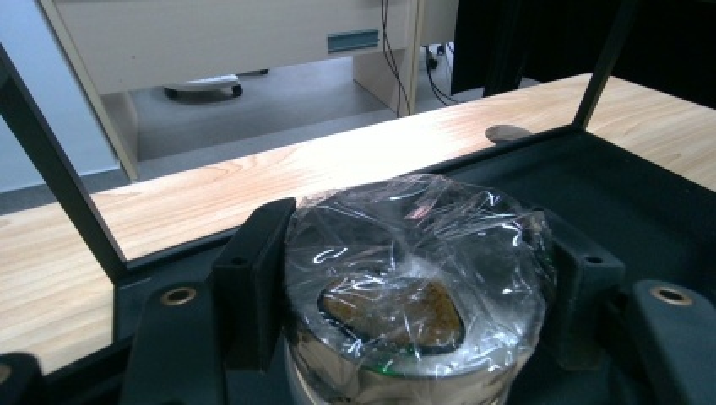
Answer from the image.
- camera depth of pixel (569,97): 0.438 meters.
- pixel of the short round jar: (414,260)
